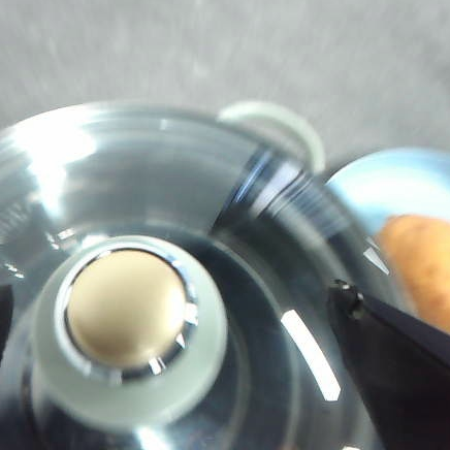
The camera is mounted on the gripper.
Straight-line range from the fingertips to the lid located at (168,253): 35 mm.
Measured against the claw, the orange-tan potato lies right.
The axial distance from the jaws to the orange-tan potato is 156 mm.
